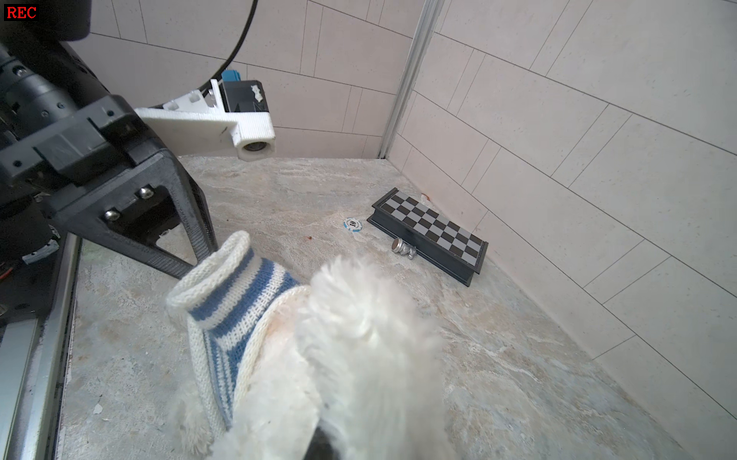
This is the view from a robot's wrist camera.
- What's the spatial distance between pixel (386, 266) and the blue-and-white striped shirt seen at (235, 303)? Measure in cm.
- Approx. 37.5 cm
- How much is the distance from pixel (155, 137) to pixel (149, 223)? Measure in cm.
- Approx. 5.9 cm
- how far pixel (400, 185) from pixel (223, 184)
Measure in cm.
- Approx. 45.3 cm
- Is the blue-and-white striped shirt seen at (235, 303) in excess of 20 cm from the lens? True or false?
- False
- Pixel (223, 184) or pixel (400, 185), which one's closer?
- Pixel (223, 184)
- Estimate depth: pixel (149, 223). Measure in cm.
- Approx. 18.6 cm
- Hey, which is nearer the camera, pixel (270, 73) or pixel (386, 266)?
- Pixel (386, 266)
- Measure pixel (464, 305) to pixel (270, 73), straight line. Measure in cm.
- Approx. 63.6 cm
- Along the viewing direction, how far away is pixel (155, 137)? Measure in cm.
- Approx. 15.9 cm
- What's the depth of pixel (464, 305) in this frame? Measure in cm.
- Approx. 47.7 cm
